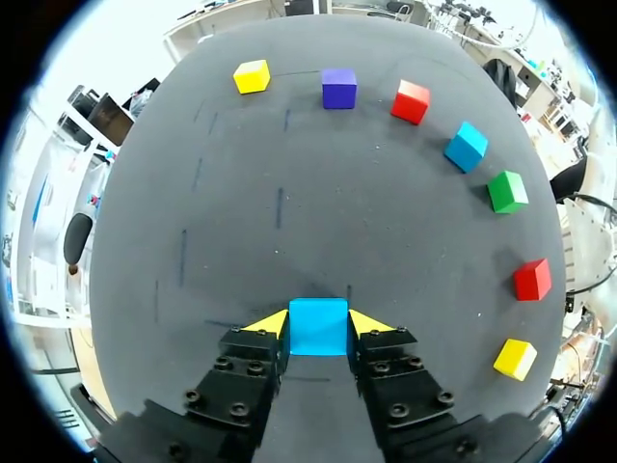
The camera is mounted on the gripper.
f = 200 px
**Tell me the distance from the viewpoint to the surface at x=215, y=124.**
17.3 cm

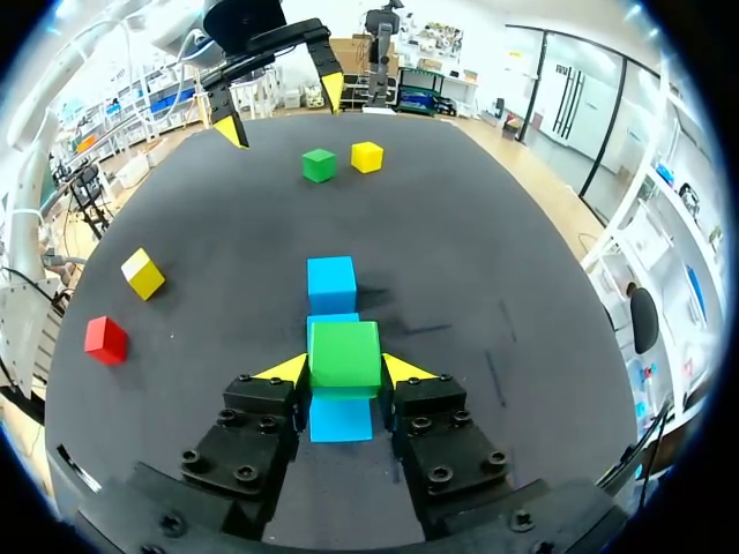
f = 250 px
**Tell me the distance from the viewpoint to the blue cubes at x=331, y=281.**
15.5 cm

